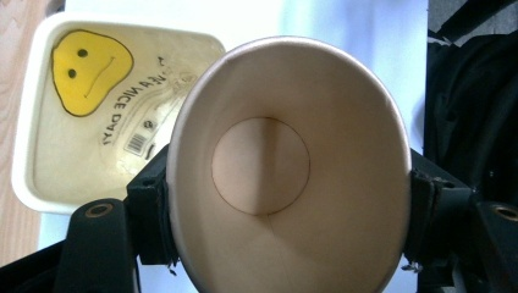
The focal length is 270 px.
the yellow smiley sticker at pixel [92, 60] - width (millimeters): 68
